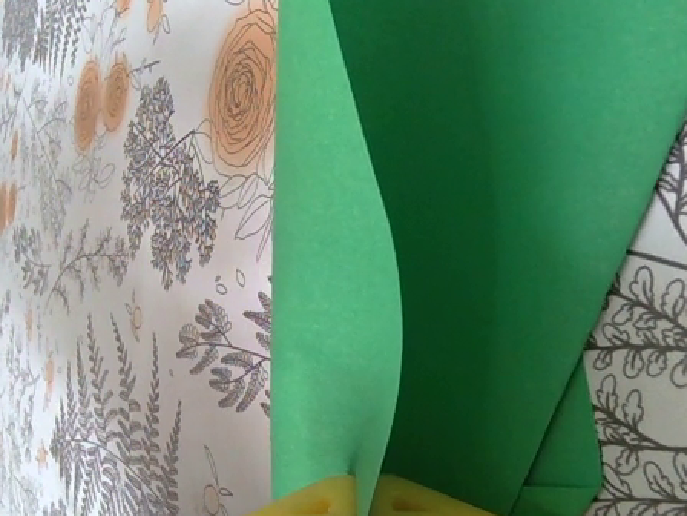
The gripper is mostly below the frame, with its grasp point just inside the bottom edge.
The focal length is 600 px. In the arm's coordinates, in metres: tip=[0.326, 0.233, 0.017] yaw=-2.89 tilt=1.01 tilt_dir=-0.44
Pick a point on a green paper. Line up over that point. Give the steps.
Green paper: pixel (491, 86)
Where the gripper would land: (404, 496)
Offset right in the picture ≈ 0.026 m
Offset up in the picture ≈ 0.059 m
Picture right, in the arm's axes = (cos(yaw), sin(yaw)) = (cos(-2.89), sin(-2.89)) = (-0.969, -0.249)
Picture up, in the arm's axes = (-sin(yaw), cos(yaw)) = (0.249, -0.969)
Move = offset right × picture right + offset up × picture up = 0.026 × (-0.969, -0.249) + 0.059 × (0.249, -0.969) = (-0.011, -0.064) m
New position = tip + move = (0.326, 0.233) + (-0.011, -0.064) = (0.315, 0.169) m
Distance to move = √((-0.011)² + (-0.064)²) = 0.065 m
Lined up already (within 0.02 m)? 0.065 ≥ 0.02, so no
